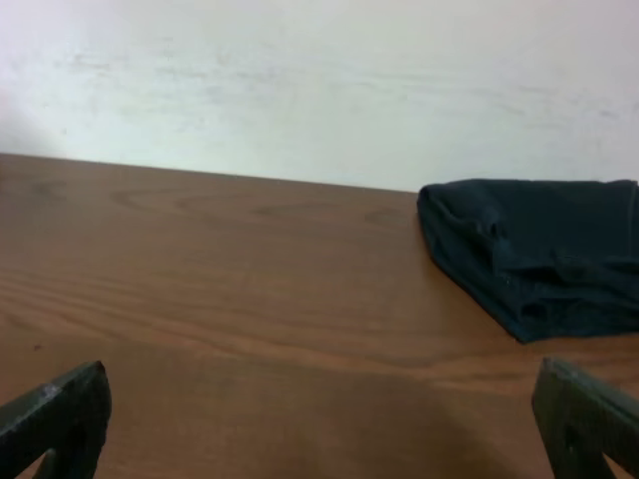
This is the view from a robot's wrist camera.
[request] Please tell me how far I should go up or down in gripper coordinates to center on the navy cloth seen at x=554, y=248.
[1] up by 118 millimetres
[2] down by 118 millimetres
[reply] [2]
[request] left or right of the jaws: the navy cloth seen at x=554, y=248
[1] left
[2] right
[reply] [2]
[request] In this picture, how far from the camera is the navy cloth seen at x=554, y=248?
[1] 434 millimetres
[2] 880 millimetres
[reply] [1]
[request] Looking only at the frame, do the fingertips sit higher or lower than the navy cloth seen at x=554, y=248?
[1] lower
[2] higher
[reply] [1]
